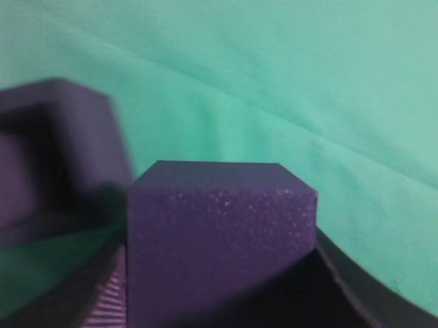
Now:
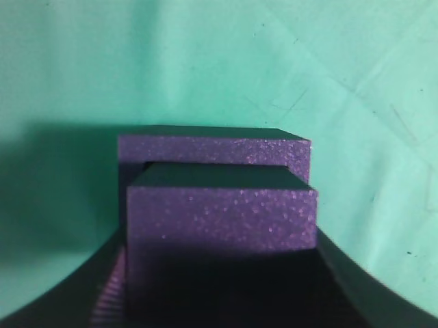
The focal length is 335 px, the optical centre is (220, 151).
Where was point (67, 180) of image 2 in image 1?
out of view
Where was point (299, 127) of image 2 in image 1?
[138, 105]
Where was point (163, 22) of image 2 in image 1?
out of view
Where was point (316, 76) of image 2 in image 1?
[137, 59]
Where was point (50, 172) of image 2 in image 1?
out of view
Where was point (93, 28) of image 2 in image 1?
out of view
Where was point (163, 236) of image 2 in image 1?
moved
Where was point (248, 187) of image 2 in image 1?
moved
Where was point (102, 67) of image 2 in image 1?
out of view
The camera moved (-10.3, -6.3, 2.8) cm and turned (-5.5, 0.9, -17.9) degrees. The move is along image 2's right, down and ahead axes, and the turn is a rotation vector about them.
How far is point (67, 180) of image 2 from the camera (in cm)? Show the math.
Match in image 1: out of view, so can't triangulate
Depth ~ 22.9 cm
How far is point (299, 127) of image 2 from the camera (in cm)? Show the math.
Match in image 1: (138, 105)
Lens distortion: small
With the camera's turn undone = (138, 105) rotated by (5.5, -0.9, 17.9) degrees = (154, 47)
Shift in x = 154 - 299 = -145 px
Pixels from centre = 154 - 220 = -66 px
Depth = (focal length * move right - pixels from centre * move ahead) / shift = (335 * (-10.3) - (-66) * 2.8) / (-145) = (-3450.5 - (-184.8)) / (-145) = -3265.7 / (-145) = 22.5 cm
